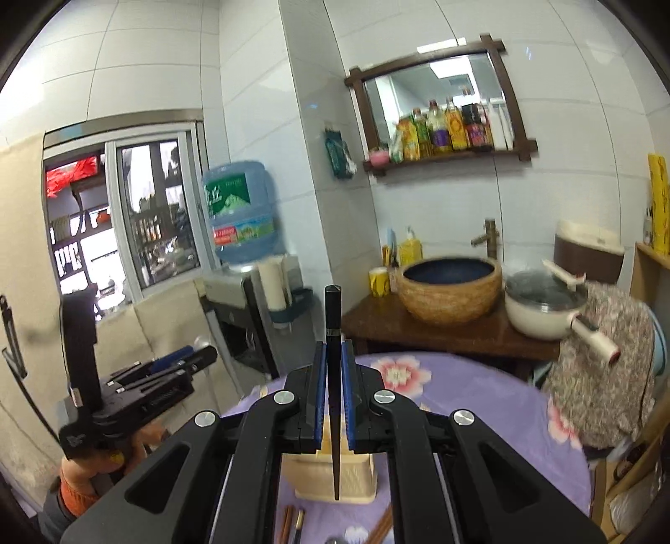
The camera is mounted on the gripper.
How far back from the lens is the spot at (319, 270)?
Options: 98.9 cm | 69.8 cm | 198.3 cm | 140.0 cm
98.9 cm
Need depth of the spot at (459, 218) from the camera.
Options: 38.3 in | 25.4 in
38.3 in
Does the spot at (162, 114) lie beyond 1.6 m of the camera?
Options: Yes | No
No
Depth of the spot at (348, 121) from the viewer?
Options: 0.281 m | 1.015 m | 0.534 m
1.015 m
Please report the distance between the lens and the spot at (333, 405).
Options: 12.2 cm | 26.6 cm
12.2 cm
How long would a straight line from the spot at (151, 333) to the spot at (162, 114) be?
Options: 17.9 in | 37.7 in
37.7 in
